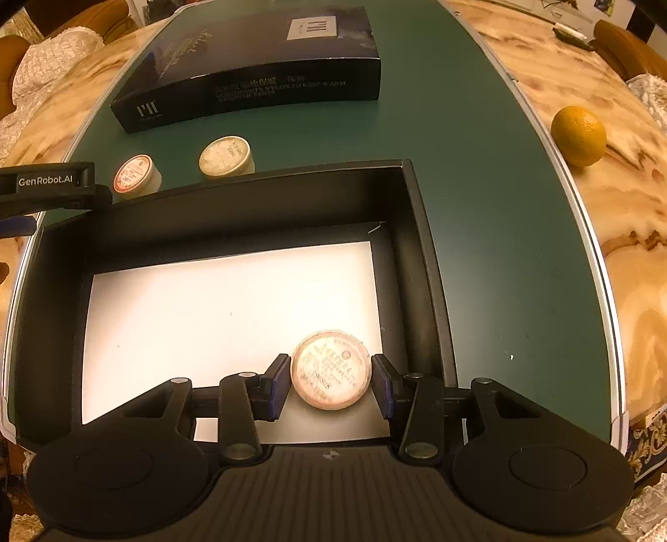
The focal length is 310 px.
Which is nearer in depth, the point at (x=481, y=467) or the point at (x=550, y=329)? The point at (x=481, y=467) sits closer.
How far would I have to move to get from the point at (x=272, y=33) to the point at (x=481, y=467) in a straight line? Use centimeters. I'd say 35.9 centimetres.
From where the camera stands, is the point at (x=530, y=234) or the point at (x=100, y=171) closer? Closer: the point at (x=530, y=234)
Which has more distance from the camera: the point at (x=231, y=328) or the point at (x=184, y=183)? That would be the point at (x=184, y=183).
